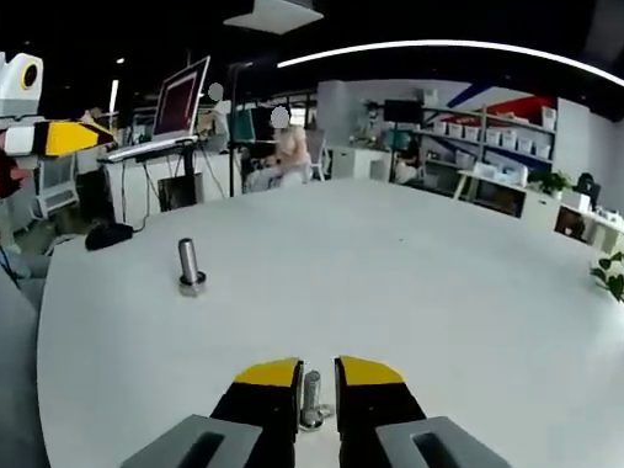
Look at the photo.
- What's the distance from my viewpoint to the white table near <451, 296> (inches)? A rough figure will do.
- 12 in
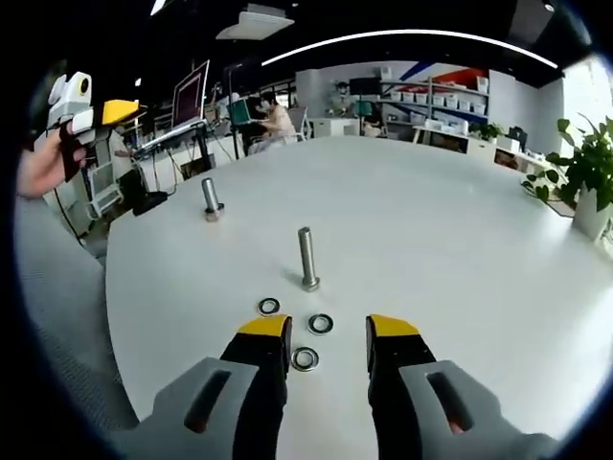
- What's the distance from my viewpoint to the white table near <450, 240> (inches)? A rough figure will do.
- 8 in
